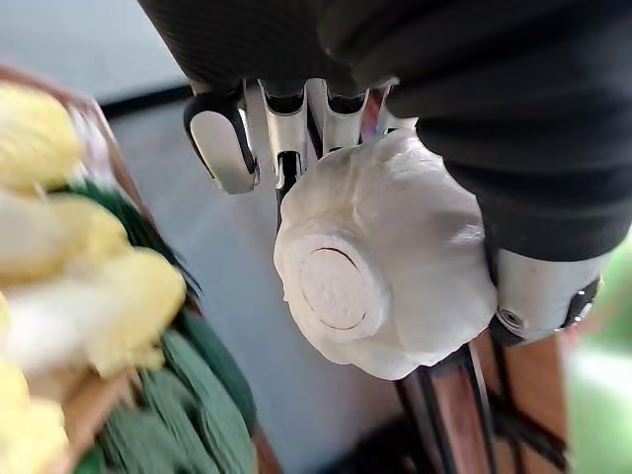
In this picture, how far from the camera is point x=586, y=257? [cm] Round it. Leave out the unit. 6
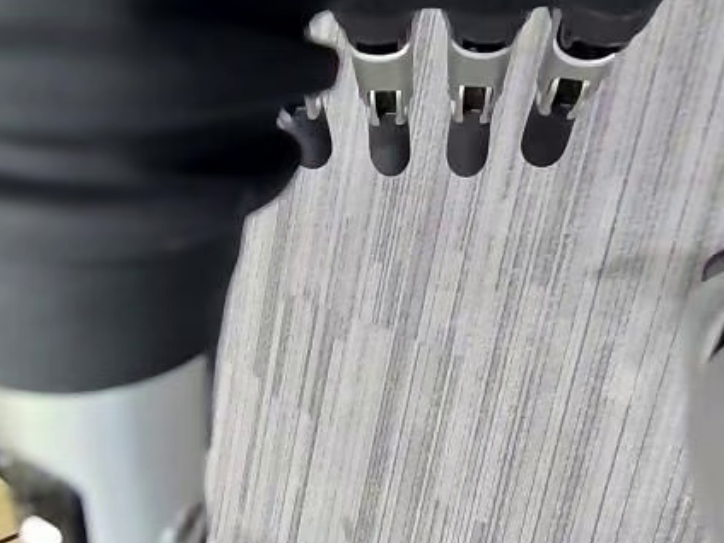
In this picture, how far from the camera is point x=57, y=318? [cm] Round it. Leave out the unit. 7
